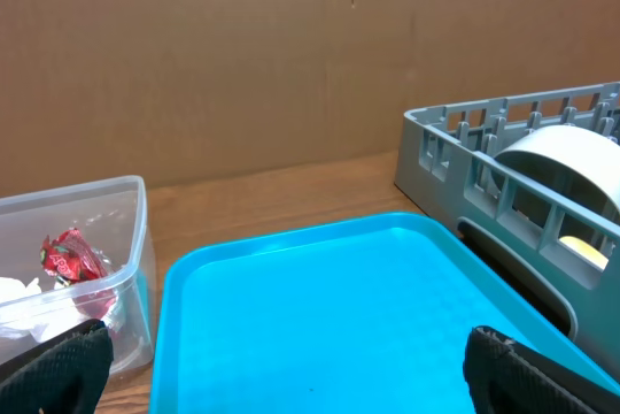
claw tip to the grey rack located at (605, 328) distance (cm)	27.7
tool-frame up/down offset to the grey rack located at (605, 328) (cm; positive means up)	-11.5
